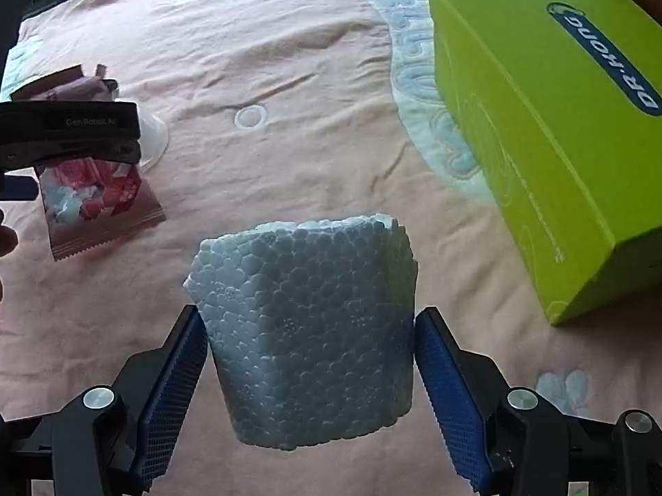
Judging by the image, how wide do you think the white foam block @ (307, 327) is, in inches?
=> Approx. 2.2 in
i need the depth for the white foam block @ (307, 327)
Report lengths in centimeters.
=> Approx. 10.2 cm
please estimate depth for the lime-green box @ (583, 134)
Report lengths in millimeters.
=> Approx. 153 mm
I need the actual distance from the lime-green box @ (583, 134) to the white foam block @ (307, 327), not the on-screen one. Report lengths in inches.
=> Approx. 5.6 in
